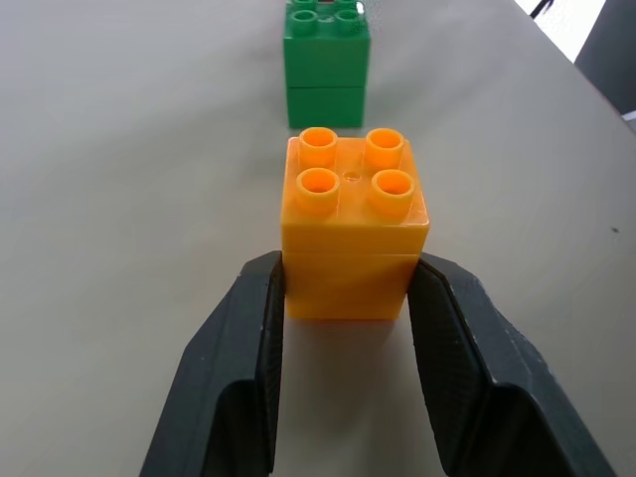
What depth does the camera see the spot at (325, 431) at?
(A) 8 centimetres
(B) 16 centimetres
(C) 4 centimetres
A
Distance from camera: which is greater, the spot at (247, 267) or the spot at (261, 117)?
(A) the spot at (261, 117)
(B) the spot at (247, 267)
A
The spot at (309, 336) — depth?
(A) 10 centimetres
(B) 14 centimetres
A
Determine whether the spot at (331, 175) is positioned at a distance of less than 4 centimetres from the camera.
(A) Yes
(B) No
B
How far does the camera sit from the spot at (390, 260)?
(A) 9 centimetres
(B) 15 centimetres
A
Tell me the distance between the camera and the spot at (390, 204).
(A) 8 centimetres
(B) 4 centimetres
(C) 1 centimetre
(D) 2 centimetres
A
